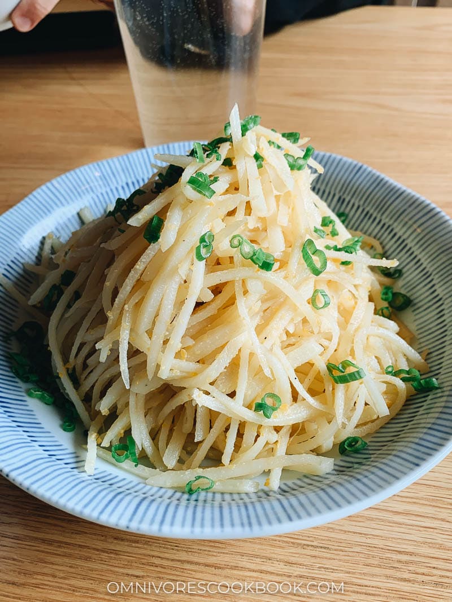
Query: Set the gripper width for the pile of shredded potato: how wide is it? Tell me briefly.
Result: Around 0.140 m, I'd say.
